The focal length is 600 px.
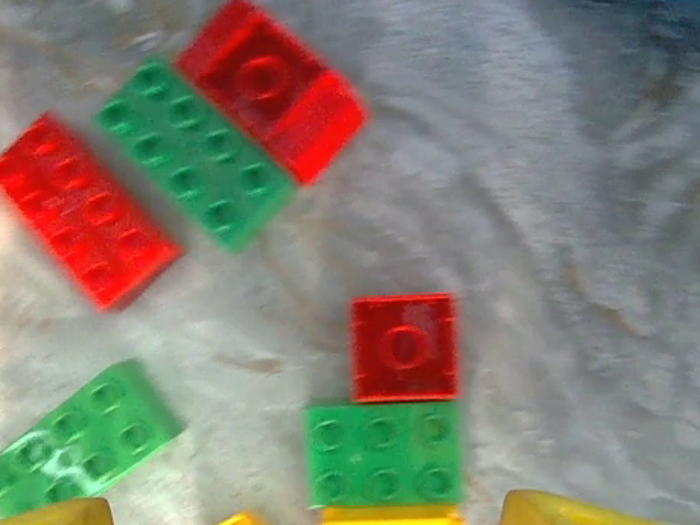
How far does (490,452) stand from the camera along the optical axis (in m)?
0.202

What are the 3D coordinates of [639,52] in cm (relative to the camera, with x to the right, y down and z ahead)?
(9.7, -7.0, 21.2)

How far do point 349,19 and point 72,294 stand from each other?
14.0 cm

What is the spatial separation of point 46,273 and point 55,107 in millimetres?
61

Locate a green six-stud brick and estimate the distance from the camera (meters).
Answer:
[384, 454], 0.183 meters

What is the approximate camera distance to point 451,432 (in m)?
0.181

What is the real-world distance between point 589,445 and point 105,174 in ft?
0.610

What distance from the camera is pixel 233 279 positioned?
0.681 ft

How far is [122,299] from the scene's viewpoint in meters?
0.196

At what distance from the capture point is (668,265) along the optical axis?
0.206 metres

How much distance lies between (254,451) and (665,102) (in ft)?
0.600

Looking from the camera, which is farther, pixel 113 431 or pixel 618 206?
pixel 618 206

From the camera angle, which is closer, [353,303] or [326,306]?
[353,303]

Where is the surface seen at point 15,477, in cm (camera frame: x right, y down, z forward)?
(-11.1, 7.1, 18.3)

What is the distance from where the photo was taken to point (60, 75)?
0.704 feet

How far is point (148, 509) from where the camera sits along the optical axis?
20.2cm

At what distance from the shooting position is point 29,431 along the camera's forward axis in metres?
0.185

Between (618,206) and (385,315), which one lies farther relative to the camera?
(618,206)
